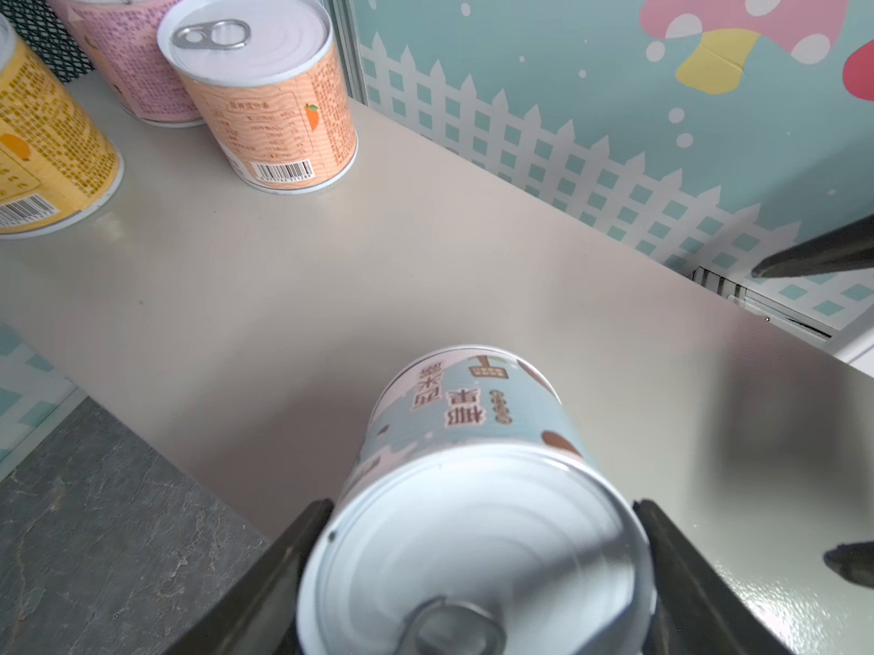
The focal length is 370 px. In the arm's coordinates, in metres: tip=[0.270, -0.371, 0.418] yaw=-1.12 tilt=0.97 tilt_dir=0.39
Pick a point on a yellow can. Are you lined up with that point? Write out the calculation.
Yellow can: pixel (47, 148)
Where the gripper would land if lowered straight down: (479, 527)
Offset right in the picture: about -0.193 m
Offset up in the picture: about 0.142 m
Picture right, in the arm's axes = (cos(yaw), sin(yaw)) = (cos(-1.12), sin(-1.12)) = (0.436, -0.900)
Picture up, in the arm's axes = (-sin(yaw), cos(yaw)) = (0.900, 0.436)
Move = offset right * picture right + offset up * picture up = -0.193 * (0.436, -0.900) + 0.142 * (0.900, 0.436) = (0.044, 0.236) m
Goal = tip + move = (0.270, -0.371) + (0.044, 0.236) = (0.314, -0.135) m
Length of the move = sqrt(0.044^2 + 0.236^2) = 0.240 m
Lined up (within 0.02 m)? 0.240 >= 0.02, so no
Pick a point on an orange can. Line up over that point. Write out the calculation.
Orange can: pixel (251, 55)
Where the gripper would land if lowered straight down: (479, 527)
Offset right in the picture: about -0.104 m
Offset up in the picture: about 0.177 m
Picture right, in the arm's axes = (cos(yaw), sin(yaw)) = (cos(-1.12), sin(-1.12)) = (0.436, -0.900)
Picture up, in the arm's axes = (-sin(yaw), cos(yaw)) = (0.900, 0.436)
Move = offset right * picture right + offset up * picture up = -0.104 * (0.436, -0.900) + 0.177 * (0.900, 0.436) = (0.114, 0.171) m
Goal = tip + move = (0.270, -0.371) + (0.114, 0.171) = (0.384, -0.200) m
Length of the move = sqrt(0.114^2 + 0.171^2) = 0.206 m
Lined up already (within 0.02 m)? 0.206 >= 0.02, so no
